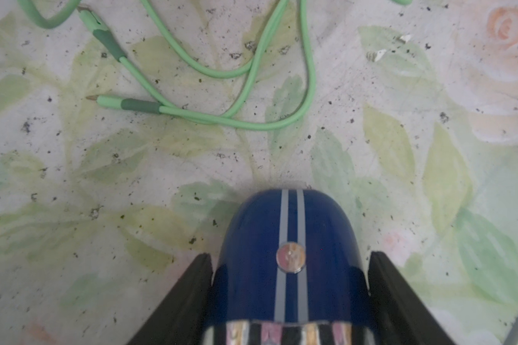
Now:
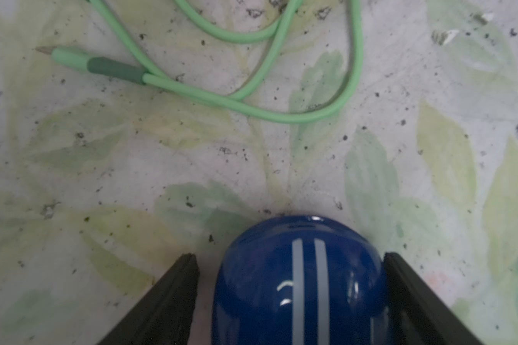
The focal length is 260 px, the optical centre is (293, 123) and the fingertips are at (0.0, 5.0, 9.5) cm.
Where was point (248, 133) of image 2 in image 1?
[237, 141]
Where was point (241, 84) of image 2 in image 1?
[229, 106]
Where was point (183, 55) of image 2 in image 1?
[186, 90]
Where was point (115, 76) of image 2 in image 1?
[139, 111]
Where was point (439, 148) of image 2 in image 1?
[381, 136]
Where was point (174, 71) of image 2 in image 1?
[181, 103]
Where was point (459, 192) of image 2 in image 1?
[401, 169]
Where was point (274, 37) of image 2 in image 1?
[250, 70]
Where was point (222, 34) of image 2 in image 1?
[213, 73]
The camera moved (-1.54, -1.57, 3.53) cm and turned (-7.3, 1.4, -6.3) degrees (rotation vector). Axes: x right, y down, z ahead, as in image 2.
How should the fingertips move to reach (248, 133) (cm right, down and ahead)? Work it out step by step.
In image 1: (237, 141)
Lens distortion: small
Corrected for the turn = (237, 141) rotated by (7.3, -1.4, 6.3) degrees = (230, 101)
Parallax in y = 101 - 133 = -32 px
Pixels from centre = 101 - 123 = -22 px
Depth = (focal length × move down - pixels from centre × move ahead) / parallax = (260 × (-1.57) - (-22) × 3.53) / (-32) = (-408.2 - (-77.66)) / (-32) = -330.54 / (-32) = 10.3 cm
Right of the camera = (x - centre x) × depth / focal length = (248 - 293) × 10.3 / 260 = -1.8 cm
Down from the camera = (y - centre y) × depth / focal length = (133 - 123) × 10.3 / 260 = 0.4 cm
From the fingertips = (right, down, depth) - fingertips = (-1.8, 0.4, 10.3) - (0.0, 5.0, 9.5) = (-1.8, -4.6, 0.8) cm
Between the fingers? no
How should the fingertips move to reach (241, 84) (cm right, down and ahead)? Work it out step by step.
In image 1: (229, 106)
Lens distortion: small, but non-square pixels can throw off triangulation
Estimated depth ≈ 10.3 cm
Right of the camera ≈ -2.0 cm
Down from the camera ≈ -1.4 cm
From the fingertips = (right, down, depth) - fingertips = (-2.0, -1.4, 10.3) - (0.0, 5.0, 9.5) = (-2.0, -6.4, 0.8) cm
Between the fingers? no
